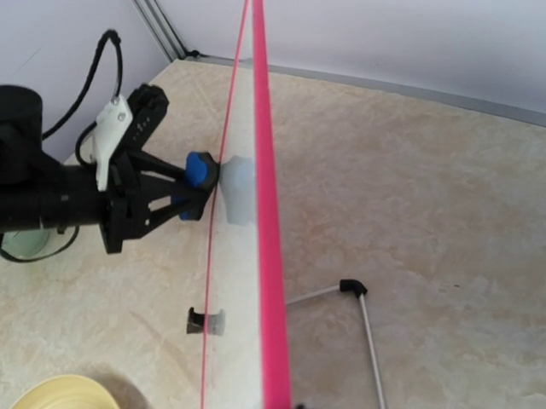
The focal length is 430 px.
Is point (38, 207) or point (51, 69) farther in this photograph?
point (51, 69)

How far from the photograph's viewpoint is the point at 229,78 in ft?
2.354

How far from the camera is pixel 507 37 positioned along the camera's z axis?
0.405 m

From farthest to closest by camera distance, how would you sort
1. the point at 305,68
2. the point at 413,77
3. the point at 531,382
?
the point at 305,68
the point at 413,77
the point at 531,382

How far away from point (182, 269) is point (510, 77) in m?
0.426

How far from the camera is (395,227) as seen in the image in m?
0.408

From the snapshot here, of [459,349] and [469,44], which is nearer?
[459,349]

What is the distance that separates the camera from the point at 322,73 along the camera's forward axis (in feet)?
2.057

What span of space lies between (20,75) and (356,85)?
58.4 cm

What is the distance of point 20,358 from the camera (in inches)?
19.10

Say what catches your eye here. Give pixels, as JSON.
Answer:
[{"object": "thin wire prop", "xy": [363, 307]}]

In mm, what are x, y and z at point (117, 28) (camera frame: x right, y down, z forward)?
(-303, -352, 807)

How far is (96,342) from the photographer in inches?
18.01

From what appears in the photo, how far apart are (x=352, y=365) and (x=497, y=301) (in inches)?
5.10

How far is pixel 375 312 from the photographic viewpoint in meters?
0.361

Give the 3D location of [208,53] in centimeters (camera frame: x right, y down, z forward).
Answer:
(-12.1, -30.5, 84.5)

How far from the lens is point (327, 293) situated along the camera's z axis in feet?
1.282

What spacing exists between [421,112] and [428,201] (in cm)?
13.8
